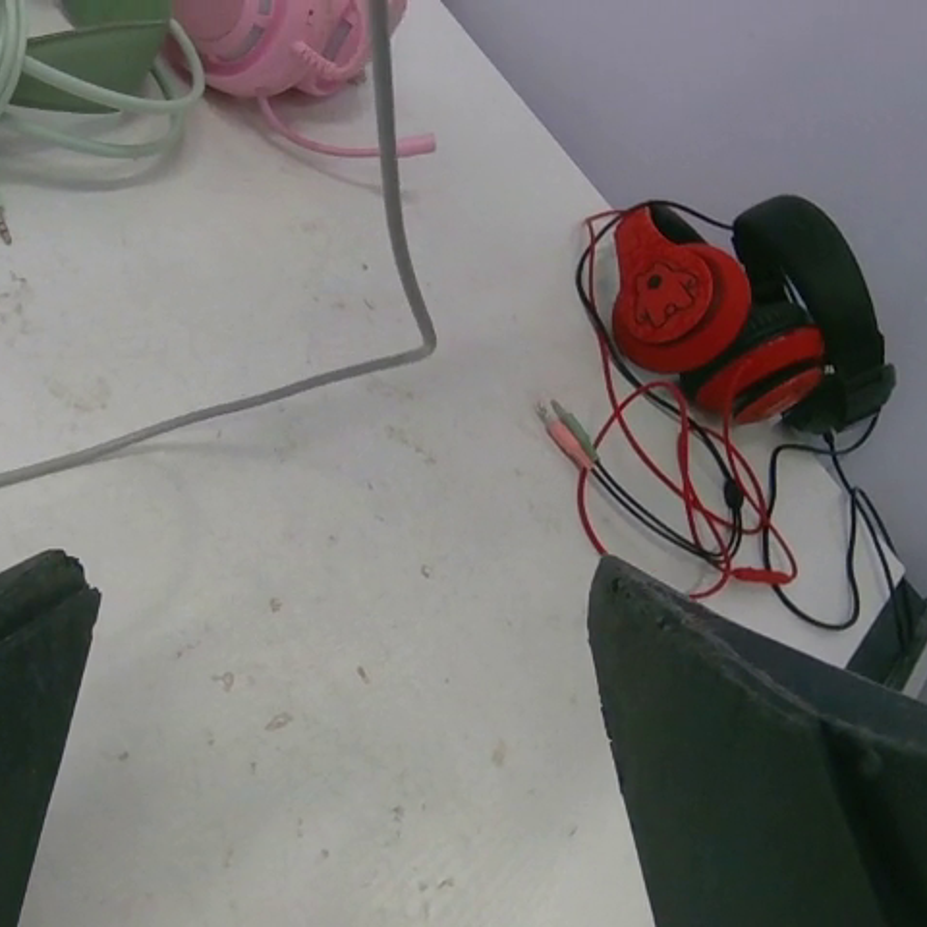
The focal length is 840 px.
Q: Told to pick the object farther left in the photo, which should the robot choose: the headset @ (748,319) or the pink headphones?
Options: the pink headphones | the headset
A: the pink headphones
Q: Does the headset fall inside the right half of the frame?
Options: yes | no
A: yes
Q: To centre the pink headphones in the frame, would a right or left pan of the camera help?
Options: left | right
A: left
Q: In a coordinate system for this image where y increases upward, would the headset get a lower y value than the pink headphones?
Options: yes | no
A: yes
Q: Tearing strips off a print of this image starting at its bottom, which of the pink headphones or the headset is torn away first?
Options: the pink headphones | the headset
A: the headset
